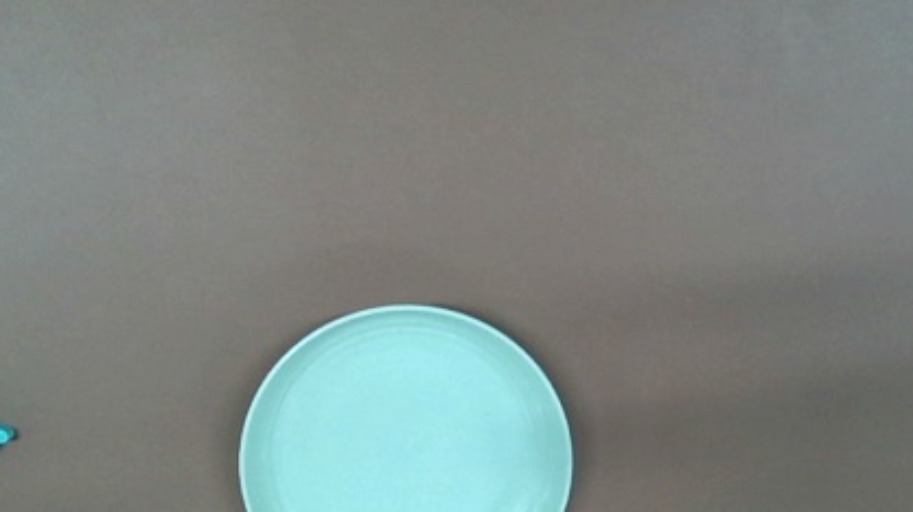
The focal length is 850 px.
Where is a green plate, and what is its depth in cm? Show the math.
Location: (408, 462)
Edges: (239, 462), (574, 462)
Span in pixels = 574 - 239 = 335 px
Actual span ≈ 20.1 cm
Distance = focal length × actual span / span in pixels = 850 × 20.1 / 335 = 51.0 cm
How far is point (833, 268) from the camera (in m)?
0.521
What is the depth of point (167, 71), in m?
0.481
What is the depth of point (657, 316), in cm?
52.2
